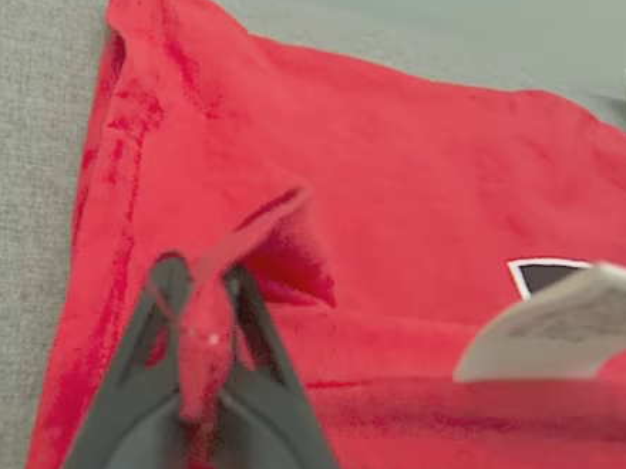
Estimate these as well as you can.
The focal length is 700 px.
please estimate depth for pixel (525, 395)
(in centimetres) 13.5 cm.
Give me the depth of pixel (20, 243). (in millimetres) 167 mm.
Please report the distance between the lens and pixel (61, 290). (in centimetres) 16.3 cm.
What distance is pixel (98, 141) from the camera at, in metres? 0.191 m.
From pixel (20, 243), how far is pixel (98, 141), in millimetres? 40 mm.
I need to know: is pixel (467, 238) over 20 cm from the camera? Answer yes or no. Yes.
